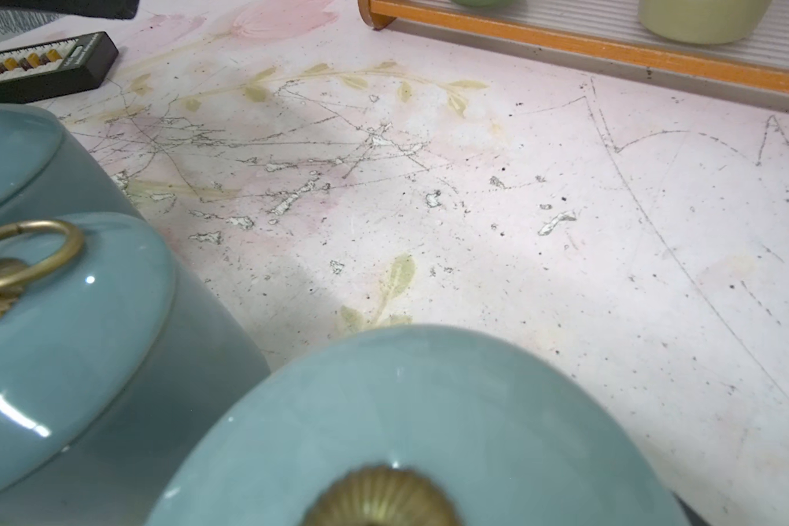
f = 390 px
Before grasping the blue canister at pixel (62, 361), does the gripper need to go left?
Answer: Yes.
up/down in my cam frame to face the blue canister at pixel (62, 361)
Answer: up
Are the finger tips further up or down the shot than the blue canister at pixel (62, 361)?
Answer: Down.
